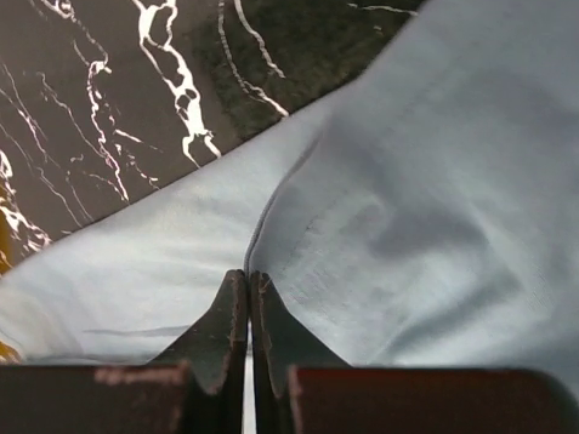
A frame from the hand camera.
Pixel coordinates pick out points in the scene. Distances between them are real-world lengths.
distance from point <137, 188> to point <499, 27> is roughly 18.9 centimetres
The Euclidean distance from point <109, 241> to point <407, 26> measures 20.9 centimetres.
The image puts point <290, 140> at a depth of 18.9 centimetres.
